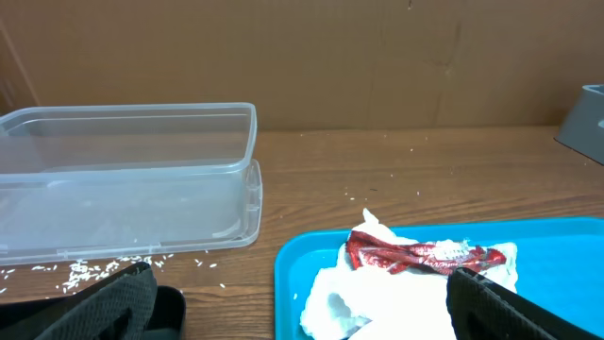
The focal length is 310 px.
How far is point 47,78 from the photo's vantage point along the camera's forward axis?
0.53 m

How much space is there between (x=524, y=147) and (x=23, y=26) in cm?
88.5

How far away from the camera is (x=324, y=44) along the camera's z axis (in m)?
0.54

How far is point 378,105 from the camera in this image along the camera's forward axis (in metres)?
0.61

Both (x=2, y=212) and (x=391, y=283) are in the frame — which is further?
(x=2, y=212)

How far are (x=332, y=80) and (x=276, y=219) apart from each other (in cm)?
31.4

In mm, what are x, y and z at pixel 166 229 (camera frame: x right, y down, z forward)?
(-144, 62, 320)

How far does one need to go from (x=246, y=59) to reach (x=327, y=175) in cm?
25.6

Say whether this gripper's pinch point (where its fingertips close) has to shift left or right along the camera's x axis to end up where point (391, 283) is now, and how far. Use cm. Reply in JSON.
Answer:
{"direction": "right", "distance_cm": 7.5}

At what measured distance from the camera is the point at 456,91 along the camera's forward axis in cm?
60.6

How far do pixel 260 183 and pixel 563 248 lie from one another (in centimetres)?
37.5

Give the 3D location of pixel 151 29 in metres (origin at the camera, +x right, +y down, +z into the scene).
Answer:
(-0.253, -0.235, 0.505)

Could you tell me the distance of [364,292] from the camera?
9.86 inches

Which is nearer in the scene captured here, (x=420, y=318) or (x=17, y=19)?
(x=420, y=318)

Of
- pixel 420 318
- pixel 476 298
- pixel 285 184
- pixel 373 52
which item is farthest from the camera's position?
pixel 373 52

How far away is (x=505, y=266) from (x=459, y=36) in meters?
0.44

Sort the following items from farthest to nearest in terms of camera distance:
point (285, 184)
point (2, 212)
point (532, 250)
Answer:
point (285, 184) > point (532, 250) > point (2, 212)

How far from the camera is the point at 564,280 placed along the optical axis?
300 mm

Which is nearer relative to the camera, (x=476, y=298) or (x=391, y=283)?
(x=476, y=298)

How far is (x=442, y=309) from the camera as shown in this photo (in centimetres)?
24.8

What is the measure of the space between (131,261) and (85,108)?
9.71 inches

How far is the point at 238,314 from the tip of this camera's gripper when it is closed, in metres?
0.20

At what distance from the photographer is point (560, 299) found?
0.28 meters

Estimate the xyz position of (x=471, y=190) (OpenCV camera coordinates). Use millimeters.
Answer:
(243, 28, 442)

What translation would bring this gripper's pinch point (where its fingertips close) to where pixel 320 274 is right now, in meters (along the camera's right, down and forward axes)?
(0.017, 0.063, 0.193)

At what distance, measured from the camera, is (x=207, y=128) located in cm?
44.7

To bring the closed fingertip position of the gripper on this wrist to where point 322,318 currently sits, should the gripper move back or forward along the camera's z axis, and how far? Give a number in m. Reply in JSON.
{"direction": "forward", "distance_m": 0.152}
